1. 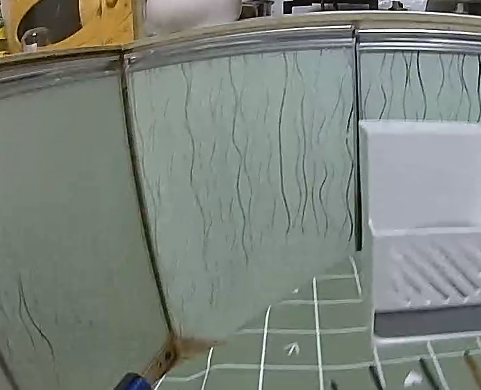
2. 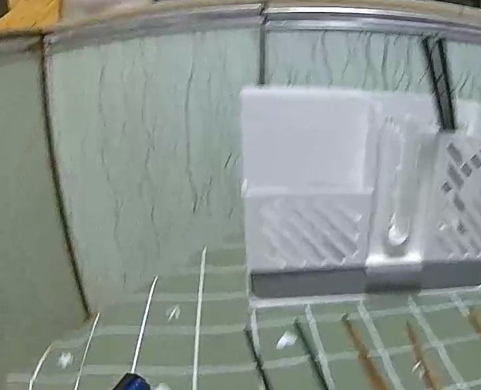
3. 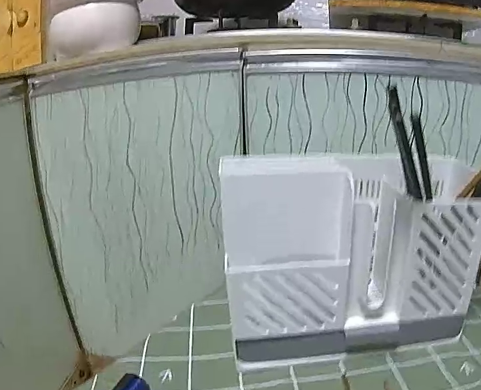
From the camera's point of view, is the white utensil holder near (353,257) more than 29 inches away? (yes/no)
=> no
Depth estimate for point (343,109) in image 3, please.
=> 25.9 inches
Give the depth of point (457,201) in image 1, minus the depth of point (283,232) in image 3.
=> -1.9 inches
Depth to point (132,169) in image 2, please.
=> 31.0 inches
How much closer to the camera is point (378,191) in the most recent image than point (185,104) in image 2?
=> 12.9 inches
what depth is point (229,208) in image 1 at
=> 31.5 inches
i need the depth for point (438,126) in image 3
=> 24.9 inches
